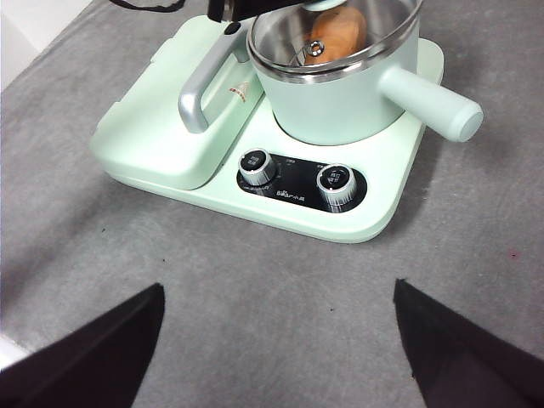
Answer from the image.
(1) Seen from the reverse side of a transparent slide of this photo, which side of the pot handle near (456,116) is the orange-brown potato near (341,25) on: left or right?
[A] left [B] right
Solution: [B]
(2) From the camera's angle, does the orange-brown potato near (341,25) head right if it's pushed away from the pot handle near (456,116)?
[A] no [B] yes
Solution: [A]
